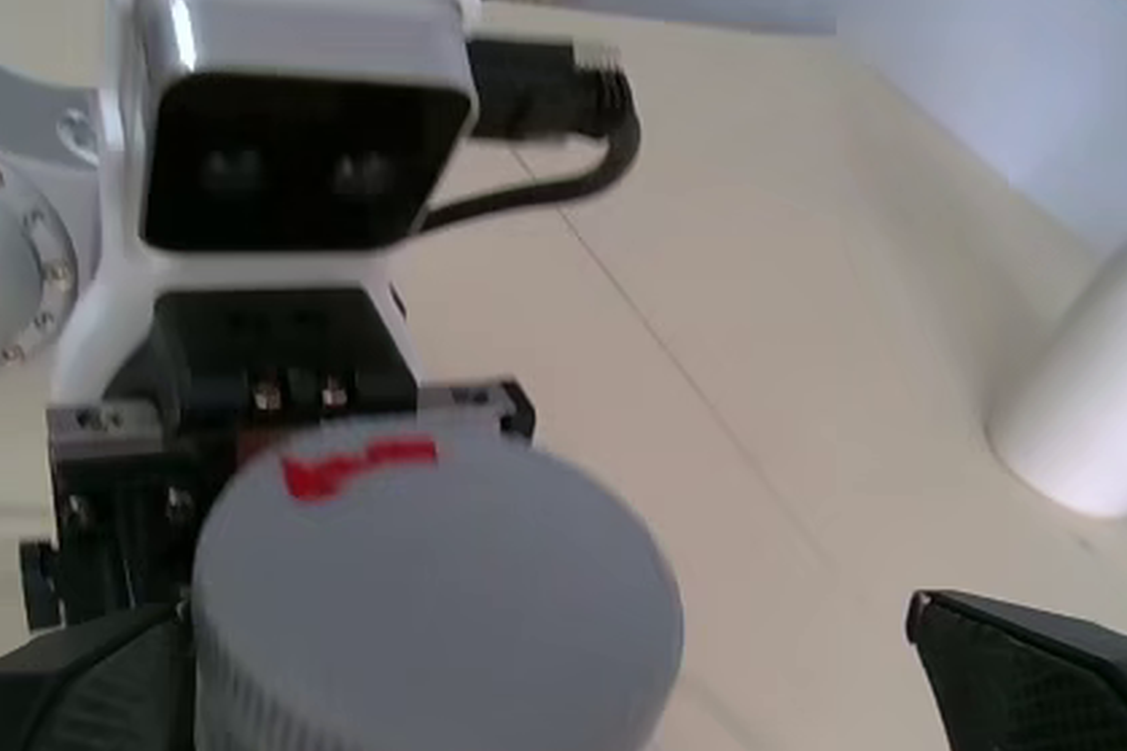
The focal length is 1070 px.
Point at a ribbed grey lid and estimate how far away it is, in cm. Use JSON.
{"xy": [442, 620], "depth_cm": 9.7}
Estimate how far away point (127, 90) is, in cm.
13.0
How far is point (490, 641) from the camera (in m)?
0.096
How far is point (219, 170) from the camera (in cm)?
13.6
